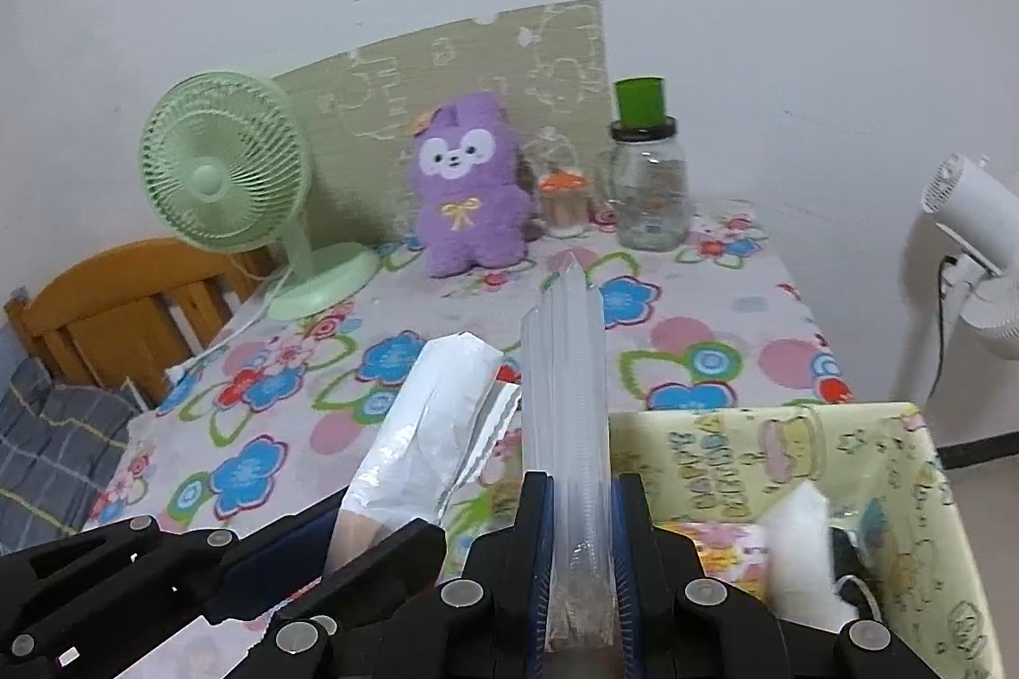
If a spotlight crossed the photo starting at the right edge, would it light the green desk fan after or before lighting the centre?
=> After.
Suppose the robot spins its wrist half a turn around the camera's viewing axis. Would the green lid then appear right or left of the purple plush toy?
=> Left.
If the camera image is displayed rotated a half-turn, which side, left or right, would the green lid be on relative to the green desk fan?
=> Left.
